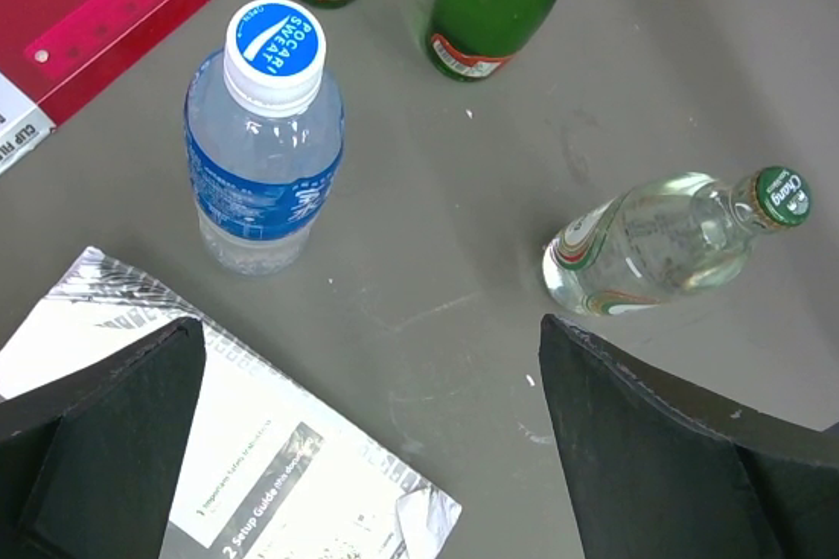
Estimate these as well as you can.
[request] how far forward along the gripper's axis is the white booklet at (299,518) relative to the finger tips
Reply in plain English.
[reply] That'd be 16mm.
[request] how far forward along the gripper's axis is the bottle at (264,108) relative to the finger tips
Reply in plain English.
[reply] That'd be 70mm.
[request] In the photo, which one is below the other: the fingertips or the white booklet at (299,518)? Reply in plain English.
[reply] In the photo, the white booklet at (299,518) is below the fingertips.
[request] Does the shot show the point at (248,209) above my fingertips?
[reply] Yes.
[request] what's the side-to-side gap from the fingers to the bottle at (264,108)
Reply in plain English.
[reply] Estimate: 33mm left.
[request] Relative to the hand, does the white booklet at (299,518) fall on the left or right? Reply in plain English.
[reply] Hmm, left.
